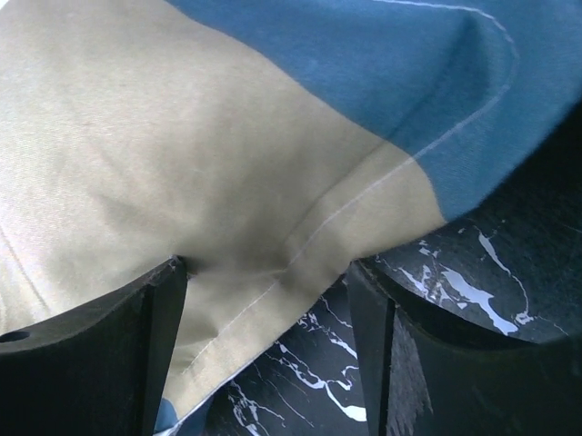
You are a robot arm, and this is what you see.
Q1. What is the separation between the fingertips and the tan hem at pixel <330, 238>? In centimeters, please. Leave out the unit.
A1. 3.1

